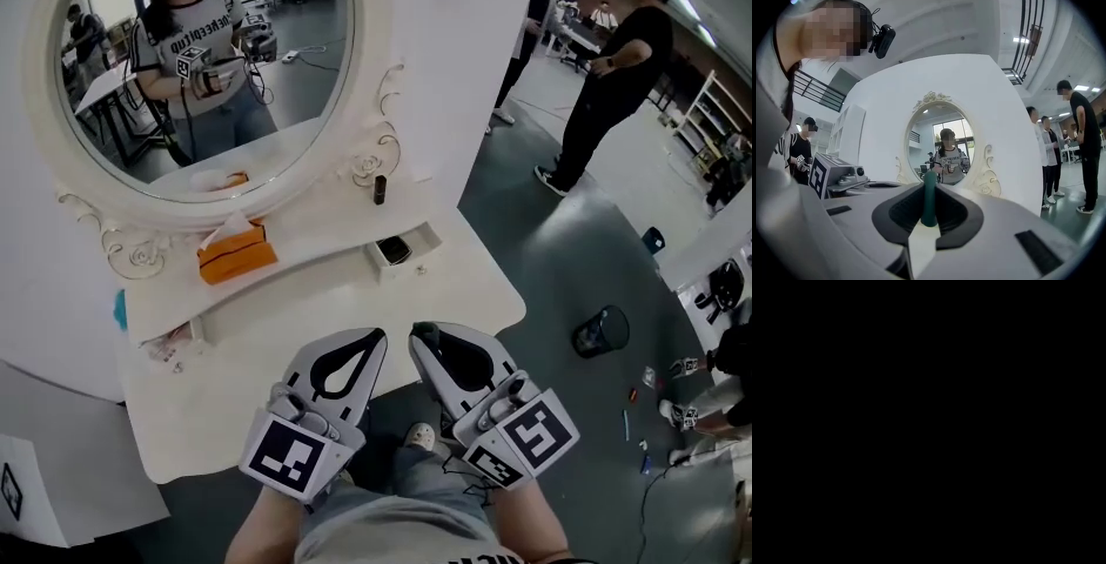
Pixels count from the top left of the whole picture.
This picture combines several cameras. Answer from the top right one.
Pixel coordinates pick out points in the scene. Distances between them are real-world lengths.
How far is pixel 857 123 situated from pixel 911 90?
0.806 meters

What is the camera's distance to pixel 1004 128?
0.401m

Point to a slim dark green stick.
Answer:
[929,198]

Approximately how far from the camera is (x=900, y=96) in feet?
2.602

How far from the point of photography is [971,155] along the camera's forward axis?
0.433m

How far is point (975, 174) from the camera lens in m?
0.380

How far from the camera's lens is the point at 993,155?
36.6 centimetres

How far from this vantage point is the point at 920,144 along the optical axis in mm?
607

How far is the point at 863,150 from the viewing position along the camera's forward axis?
0.848 meters

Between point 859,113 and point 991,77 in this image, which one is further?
point 859,113

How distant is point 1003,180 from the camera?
0.346 metres

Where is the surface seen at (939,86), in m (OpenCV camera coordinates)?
(0.066, -0.434, 0.632)

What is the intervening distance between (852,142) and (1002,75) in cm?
161.6

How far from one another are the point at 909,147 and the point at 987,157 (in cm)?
48.8

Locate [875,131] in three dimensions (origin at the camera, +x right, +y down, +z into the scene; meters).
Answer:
(-0.570, -0.084, 0.818)

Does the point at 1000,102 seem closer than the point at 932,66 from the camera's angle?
Yes

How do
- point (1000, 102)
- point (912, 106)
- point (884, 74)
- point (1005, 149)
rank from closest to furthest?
point (1005, 149)
point (1000, 102)
point (912, 106)
point (884, 74)

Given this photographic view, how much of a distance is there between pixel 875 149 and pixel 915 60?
1187mm
